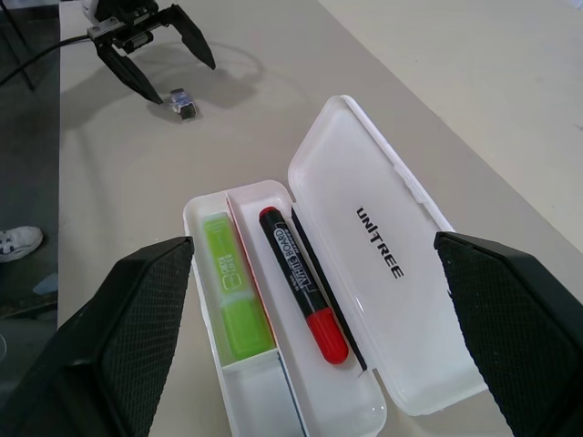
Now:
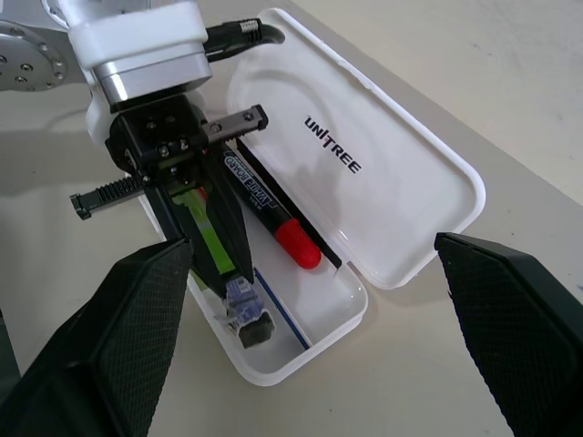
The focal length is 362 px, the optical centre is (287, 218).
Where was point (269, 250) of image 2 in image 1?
[297, 336]
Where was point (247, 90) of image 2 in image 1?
[309, 165]
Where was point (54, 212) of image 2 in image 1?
[119, 256]
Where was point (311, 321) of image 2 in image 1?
[323, 422]
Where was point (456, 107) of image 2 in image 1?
[538, 203]
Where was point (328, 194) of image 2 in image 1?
[368, 289]
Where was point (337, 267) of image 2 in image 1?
[363, 369]
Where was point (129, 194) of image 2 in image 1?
hidden
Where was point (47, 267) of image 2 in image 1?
hidden
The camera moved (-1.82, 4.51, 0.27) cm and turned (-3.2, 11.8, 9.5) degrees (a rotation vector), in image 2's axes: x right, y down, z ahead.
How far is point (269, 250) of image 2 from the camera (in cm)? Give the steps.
Match in image 1: (297, 336)
Lens distortion: small
Corrected for the turn = (297, 336) rotated by (3.2, -11.8, -9.5) degrees = (240, 318)
Parallax in y = 318 - 250 = 68 px
Pixels from centre = 318 - 218 = 100 px
Depth = (focal length * move down - pixels from centre * move ahead) / parallax = (362 * 4.51 - 100 * 0.27) / 68 = (1632.62 - 27) / 68 = 1605.62 / 68 = 23.6 cm
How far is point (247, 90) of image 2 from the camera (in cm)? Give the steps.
Match in image 1: (309, 165)
Lens distortion: small
Corrected for the turn = (309, 165) rotated by (3.2, -11.8, -9.5) degrees = (223, 147)
Parallax in y = 147 - 90 = 57 px
Pixels from centre = 147 - 218 = -71 px
Depth = (focal length * move down - pixels from centre * move ahead) / parallax = (362 * 4.51 - (-71) * 0.27) / 57 = (1632.62 - (-19.17)) / 57 = 1651.79 / 57 = 29.0 cm
